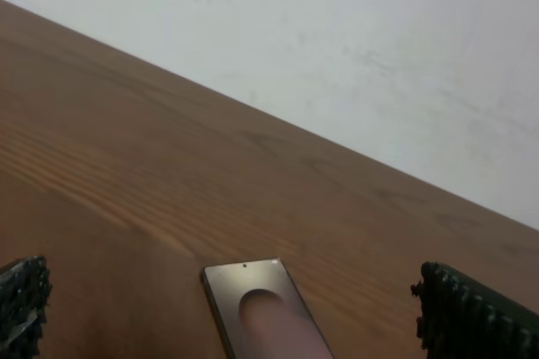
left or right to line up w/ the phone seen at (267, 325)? Right
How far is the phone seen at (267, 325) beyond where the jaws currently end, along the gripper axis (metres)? Roughly 0.125m
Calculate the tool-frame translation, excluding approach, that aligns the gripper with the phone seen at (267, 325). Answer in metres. Right by 0.019m; down by 0.171m
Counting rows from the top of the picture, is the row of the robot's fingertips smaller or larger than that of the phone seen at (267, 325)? Smaller
